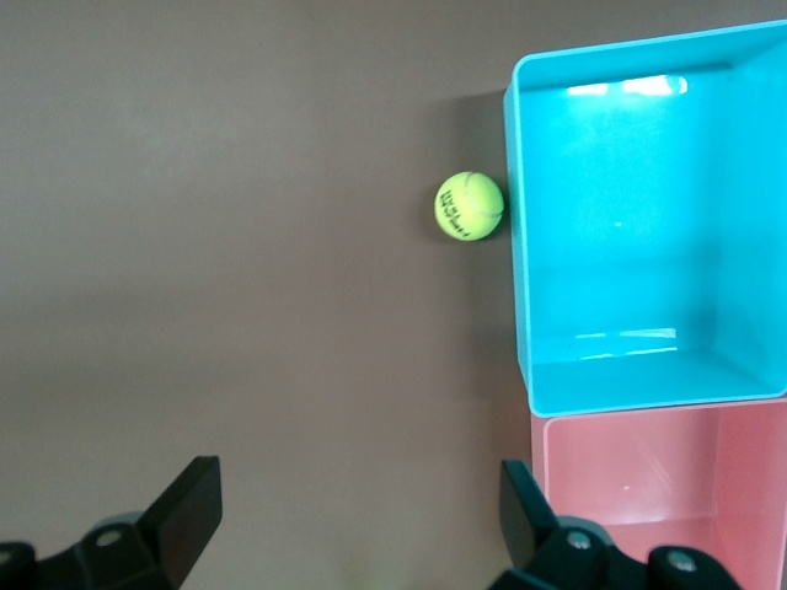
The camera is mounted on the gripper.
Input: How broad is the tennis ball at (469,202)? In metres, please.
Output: 0.066 metres.
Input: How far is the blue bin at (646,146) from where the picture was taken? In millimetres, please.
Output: 483 millimetres.
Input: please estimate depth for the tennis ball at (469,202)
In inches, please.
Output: 17.4 inches.
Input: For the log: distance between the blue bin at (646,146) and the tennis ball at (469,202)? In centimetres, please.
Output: 20.3 centimetres.
